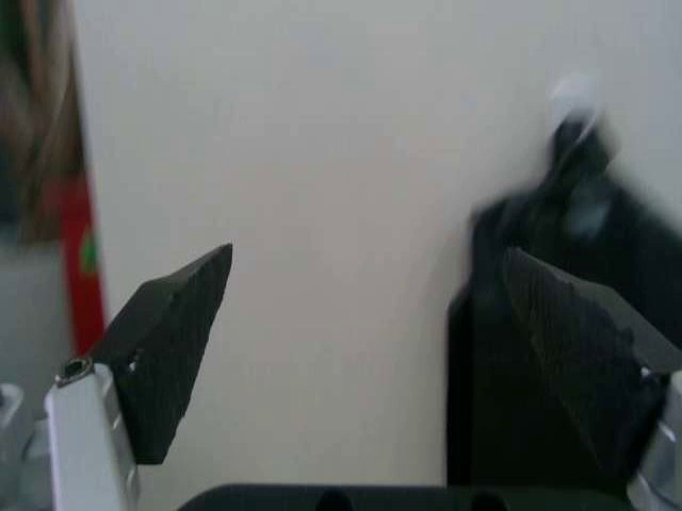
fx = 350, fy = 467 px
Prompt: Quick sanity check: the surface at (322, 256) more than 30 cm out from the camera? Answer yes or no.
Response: Yes.

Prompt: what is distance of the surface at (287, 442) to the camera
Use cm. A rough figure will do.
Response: Around 49 cm.

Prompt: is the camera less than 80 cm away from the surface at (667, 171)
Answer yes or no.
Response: Yes.

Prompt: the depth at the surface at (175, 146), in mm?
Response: 437 mm or so.

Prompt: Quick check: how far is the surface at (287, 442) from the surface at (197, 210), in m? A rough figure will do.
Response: roughly 0.27 m

